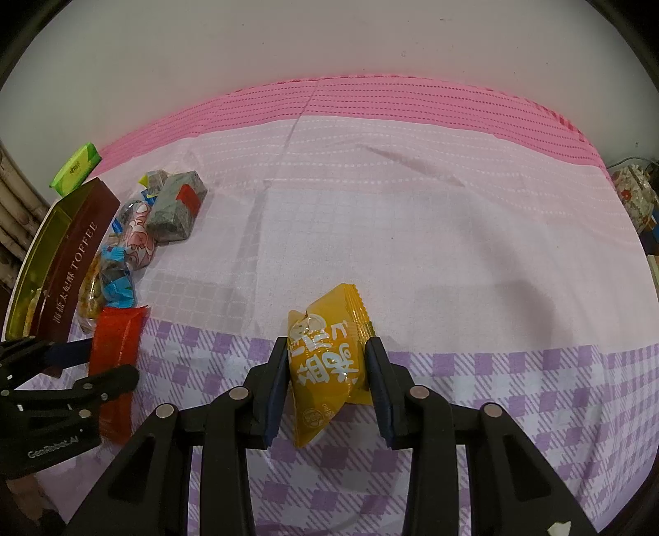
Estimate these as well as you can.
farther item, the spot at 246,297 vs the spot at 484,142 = the spot at 484,142
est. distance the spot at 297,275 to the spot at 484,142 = 245 millimetres
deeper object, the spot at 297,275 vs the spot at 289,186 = the spot at 289,186
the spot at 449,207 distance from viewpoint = 166 millimetres
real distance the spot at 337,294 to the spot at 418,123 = 227 millimetres
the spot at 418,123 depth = 228 millimetres
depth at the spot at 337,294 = 124 millimetres
